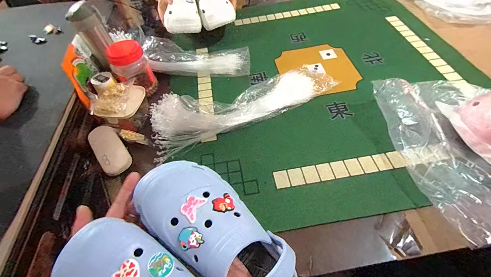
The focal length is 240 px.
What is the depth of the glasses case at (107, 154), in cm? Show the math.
Edges: (98, 126), (122, 173)
True size ≈ 12.1 cm
Size in pixels = √((122 - 98)² + (173 - 126)²) = 53 px
Depth = focal length · true size / size in pixels = 240 · 12.1 / 53 = 54.8 cm
